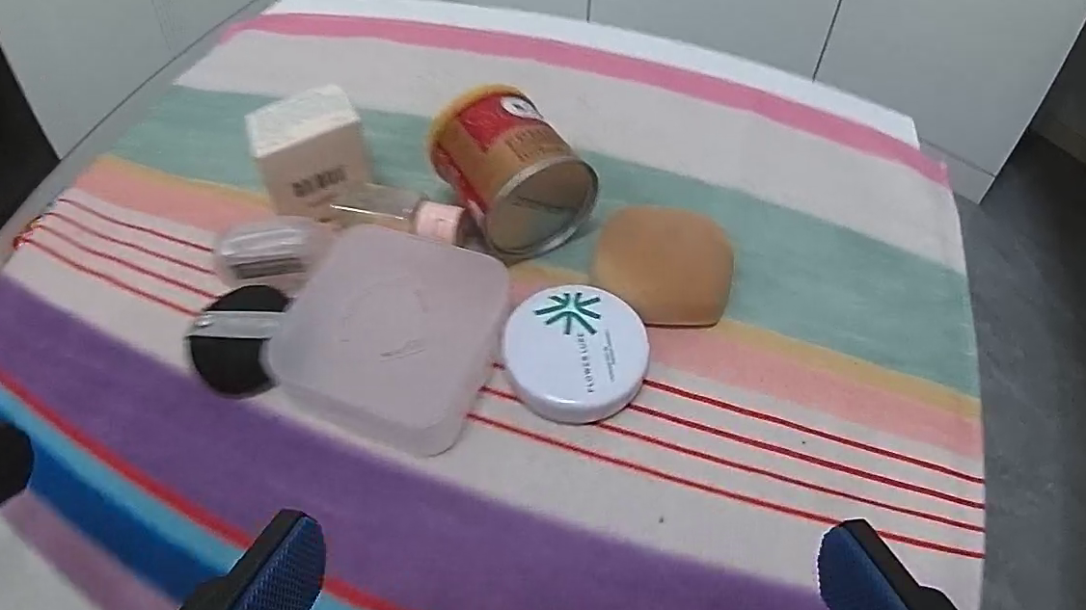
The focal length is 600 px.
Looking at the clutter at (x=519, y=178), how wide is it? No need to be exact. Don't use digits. five centimetres
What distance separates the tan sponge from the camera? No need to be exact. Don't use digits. twenty-five centimetres
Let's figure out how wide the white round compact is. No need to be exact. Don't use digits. six centimetres
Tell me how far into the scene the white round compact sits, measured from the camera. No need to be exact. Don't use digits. twenty-three centimetres
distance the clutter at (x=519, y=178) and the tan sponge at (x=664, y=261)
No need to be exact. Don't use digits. seven centimetres
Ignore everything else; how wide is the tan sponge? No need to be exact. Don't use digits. six centimetres
